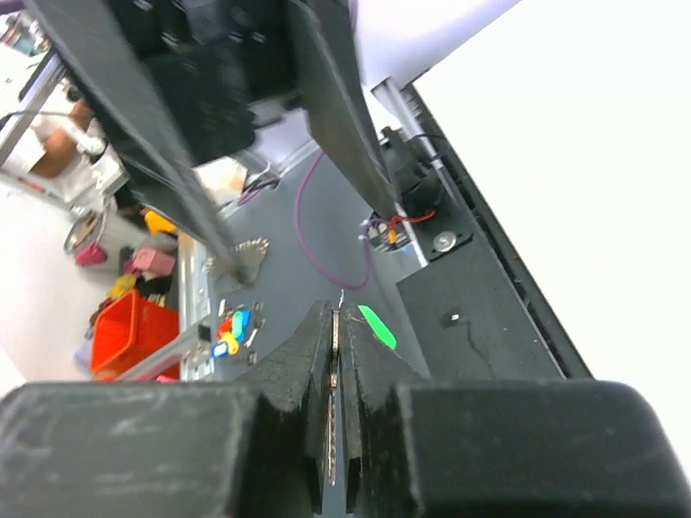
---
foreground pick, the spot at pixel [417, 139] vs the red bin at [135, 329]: the spot at pixel [417, 139]
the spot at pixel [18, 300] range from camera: 7 feet
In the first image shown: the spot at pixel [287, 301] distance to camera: 2 feet
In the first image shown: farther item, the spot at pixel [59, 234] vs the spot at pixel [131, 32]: the spot at pixel [59, 234]
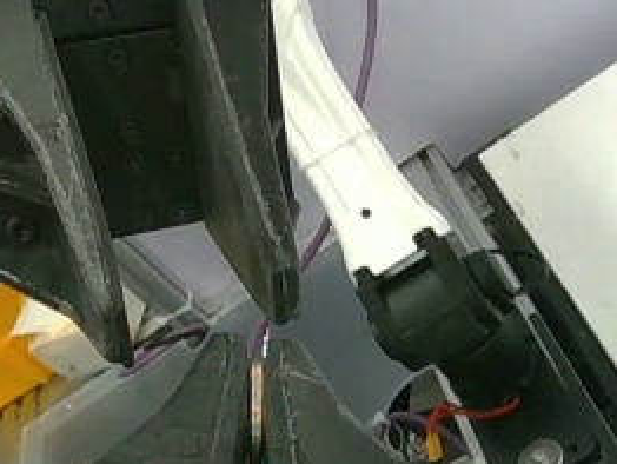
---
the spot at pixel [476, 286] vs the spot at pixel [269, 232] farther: the spot at pixel [476, 286]
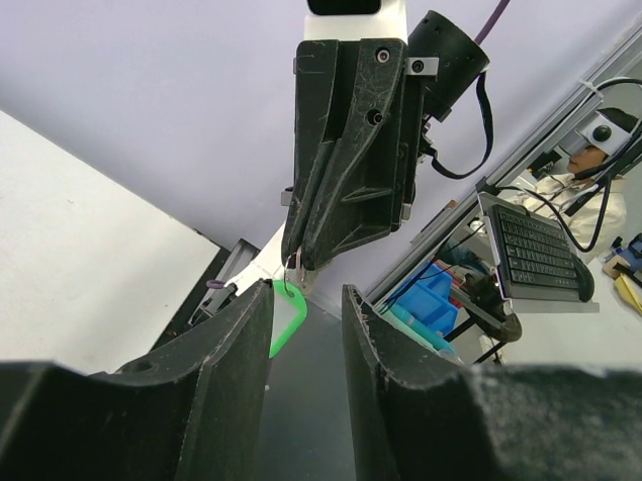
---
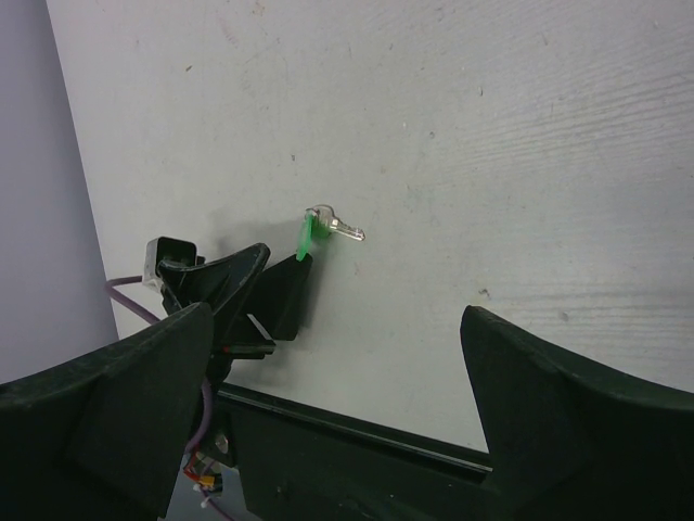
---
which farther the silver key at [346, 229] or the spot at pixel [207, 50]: the spot at pixel [207, 50]
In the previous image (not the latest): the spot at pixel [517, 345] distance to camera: 9 feet
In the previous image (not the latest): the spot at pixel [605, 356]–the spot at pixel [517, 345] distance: 2 feet
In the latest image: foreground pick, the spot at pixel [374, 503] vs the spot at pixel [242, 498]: the spot at pixel [374, 503]
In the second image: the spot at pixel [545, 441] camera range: 2 feet
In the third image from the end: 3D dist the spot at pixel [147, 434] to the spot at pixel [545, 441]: 2 feet
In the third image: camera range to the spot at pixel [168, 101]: 2 feet
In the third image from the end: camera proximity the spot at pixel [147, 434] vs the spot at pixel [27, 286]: the spot at pixel [147, 434]
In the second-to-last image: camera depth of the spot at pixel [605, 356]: 7 feet
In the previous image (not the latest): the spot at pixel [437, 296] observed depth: 3 feet
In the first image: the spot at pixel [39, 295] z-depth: 7 feet
